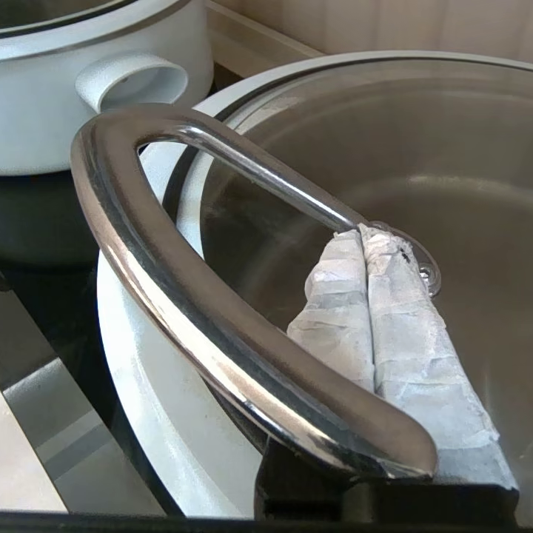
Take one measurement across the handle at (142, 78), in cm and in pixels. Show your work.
Actual span ≈ 8.4 cm
Edge pixels: (76, 87), (186, 73)
Span in the image = √((186 − 76)² + (87 − 73)²) = 111 px
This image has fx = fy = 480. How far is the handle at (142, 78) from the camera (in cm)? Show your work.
Depth = focal length × actual span ÷ span in the image = 480 × 8.4 ÷ 111 = 36.3 cm
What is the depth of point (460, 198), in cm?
31.0
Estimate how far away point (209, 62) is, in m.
0.50
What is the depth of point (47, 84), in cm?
36.1
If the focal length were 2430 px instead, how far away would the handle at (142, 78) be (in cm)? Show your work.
Depth = focal length × actual span ÷ span in the image = 2430 × 8.4 ÷ 111 = 183.9 cm
